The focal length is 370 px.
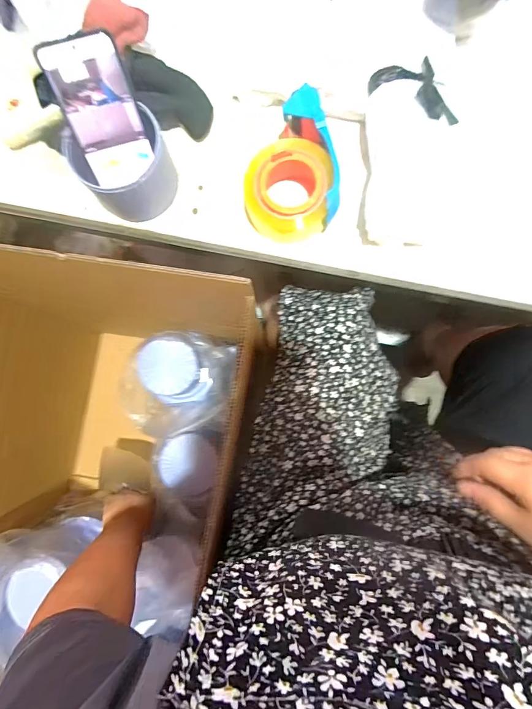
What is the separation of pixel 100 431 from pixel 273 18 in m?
1.10

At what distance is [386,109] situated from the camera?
16.70 inches

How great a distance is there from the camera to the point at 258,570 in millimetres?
246

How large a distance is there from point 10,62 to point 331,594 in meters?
0.76

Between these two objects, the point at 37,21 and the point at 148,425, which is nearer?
the point at 37,21

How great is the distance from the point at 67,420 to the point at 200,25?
0.85 meters

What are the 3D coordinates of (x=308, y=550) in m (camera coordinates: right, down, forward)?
(0.029, 0.135, 0.252)

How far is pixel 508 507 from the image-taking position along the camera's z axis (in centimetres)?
31.7

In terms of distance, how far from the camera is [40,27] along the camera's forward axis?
0.47 metres

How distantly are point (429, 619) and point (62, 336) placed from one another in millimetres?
915

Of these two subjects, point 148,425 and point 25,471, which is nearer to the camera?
point 148,425

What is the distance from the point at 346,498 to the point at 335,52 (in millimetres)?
531

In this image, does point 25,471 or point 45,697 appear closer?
point 45,697

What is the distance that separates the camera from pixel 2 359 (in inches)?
28.07

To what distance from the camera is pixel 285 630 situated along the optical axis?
0.20m

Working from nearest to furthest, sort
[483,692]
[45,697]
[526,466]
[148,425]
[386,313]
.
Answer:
1. [483,692]
2. [45,697]
3. [526,466]
4. [148,425]
5. [386,313]

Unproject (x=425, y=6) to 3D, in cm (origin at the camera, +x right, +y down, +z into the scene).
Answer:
(18.4, -40.2, 42.4)

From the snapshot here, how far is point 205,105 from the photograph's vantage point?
1.573ft

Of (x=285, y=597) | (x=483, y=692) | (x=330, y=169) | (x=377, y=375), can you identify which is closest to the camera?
(x=483, y=692)

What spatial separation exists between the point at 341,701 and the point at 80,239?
44.93 inches

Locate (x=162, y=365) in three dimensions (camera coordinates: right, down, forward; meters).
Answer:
(-0.180, 0.020, 0.636)

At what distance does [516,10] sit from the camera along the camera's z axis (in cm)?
44.0

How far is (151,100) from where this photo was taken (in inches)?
18.33
